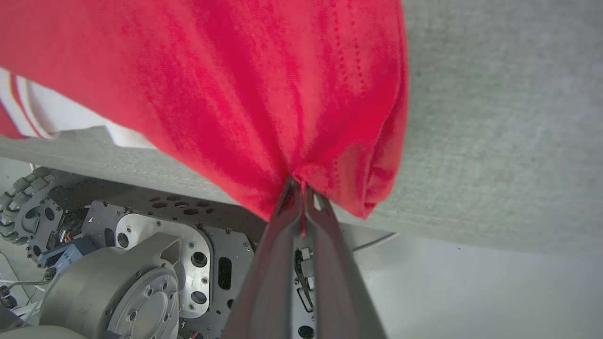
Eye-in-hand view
Judging by eye, the spot at (x=554, y=96) is seventy-four millimetres from the camera.
Seen from the camera, the spot at (x=518, y=12) lies at a depth of sixty-eight millimetres.
The distance from the camera to the spot at (x=532, y=23) is sixty-eight millimetres.
